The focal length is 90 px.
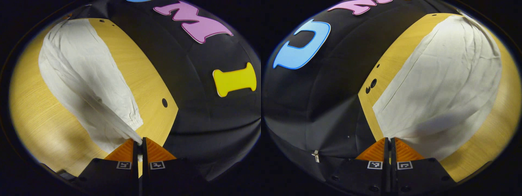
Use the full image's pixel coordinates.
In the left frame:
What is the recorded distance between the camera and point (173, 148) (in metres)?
0.506

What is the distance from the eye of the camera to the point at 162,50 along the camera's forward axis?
1.365 ft

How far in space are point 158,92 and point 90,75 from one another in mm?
353

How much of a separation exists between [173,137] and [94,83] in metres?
0.703

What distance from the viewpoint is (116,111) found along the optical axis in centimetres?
24.6

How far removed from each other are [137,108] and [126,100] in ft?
0.180

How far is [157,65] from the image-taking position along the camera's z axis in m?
0.502

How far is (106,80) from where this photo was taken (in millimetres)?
255

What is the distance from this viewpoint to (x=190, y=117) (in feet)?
1.774

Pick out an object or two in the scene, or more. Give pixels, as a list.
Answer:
- table (42, 120)

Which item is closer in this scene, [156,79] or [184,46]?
[184,46]

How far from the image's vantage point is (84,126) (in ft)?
0.579

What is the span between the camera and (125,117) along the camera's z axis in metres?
0.262

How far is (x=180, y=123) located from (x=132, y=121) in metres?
0.517

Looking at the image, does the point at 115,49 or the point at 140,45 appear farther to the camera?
the point at 140,45

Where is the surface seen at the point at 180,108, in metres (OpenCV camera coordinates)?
(0.381, 0.088, 0.584)

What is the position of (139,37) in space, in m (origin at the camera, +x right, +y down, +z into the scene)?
(0.046, -0.452, 0.442)

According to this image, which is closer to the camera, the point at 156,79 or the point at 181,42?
the point at 181,42
